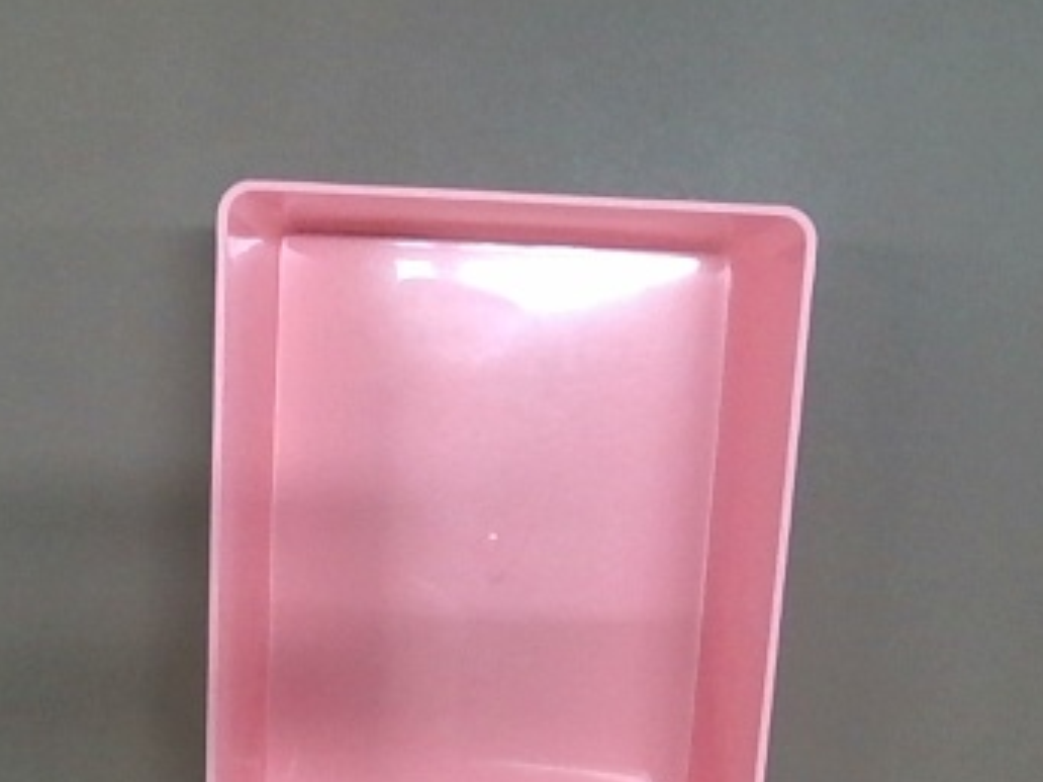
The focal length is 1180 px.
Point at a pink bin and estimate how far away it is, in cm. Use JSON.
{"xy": [504, 413], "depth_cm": 57.9}
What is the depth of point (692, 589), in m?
0.591
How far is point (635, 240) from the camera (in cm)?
55.0
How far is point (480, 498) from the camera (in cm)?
58.6
